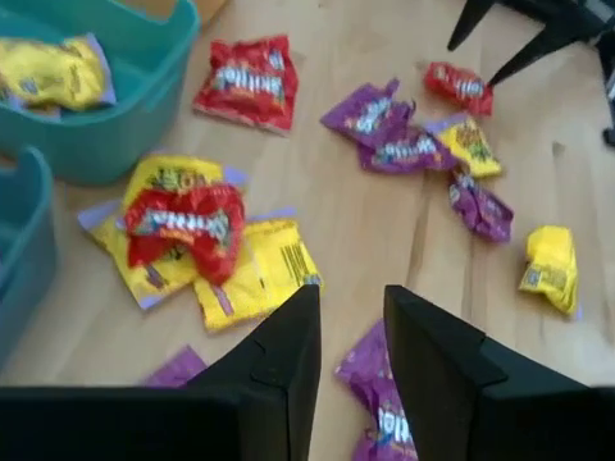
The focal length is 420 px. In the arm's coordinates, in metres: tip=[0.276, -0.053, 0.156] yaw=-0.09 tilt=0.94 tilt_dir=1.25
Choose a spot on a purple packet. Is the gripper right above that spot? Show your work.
Purple packet: pixel (374, 397)
Spot straight below the gripper: (247, 408)
Offset right in the picture ≈ 0.074 m
Offset up in the picture ≈ 0.008 m
Picture right, in the arm's axes = (cos(yaw), sin(yaw)) = (cos(-0.09), sin(-0.09)) = (0.996, -0.090)
Picture up, in the arm's axes = (-sin(yaw), cos(yaw)) = (0.090, 0.996)
Move = offset right × picture right + offset up × picture up = 0.074 × (0.996, -0.090) + 0.008 × (0.090, 0.996) = (0.074, 0.001) m
New position = tip + move = (0.276, -0.053) + (0.074, 0.001) = (0.350, -0.052) m
Length of the move = √(0.074² + 0.001²) = 0.074 m
Lined up (within 0.02 m)? 0.074 ≥ 0.02, so no
